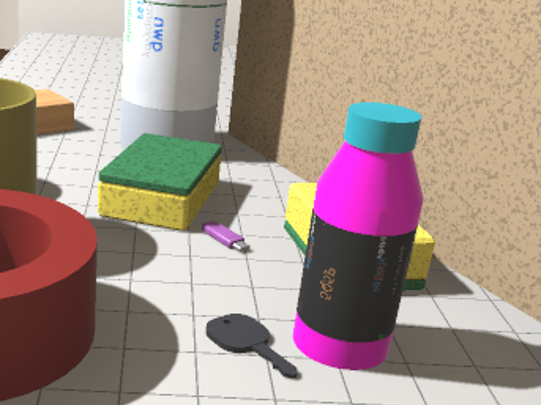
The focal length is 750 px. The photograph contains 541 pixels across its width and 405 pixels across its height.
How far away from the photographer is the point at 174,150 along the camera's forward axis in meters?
0.513

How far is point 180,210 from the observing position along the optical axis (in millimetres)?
458

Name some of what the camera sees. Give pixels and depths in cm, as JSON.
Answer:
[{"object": "key", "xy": [246, 339], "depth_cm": 35.4}, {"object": "bottle", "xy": [360, 240], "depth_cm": 32.3}, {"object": "plug", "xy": [224, 235], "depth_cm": 45.3}]

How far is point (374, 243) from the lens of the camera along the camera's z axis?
0.324 meters

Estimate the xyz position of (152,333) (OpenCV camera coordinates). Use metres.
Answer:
(-0.057, 0.063, 0.354)

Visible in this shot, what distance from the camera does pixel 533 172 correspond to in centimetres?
40.8

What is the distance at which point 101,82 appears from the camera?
0.780 meters

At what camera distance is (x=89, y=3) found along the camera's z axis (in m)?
0.984

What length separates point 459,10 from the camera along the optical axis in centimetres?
43.8

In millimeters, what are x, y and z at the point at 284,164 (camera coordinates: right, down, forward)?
(10, -29, 595)

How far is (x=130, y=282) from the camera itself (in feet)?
1.300
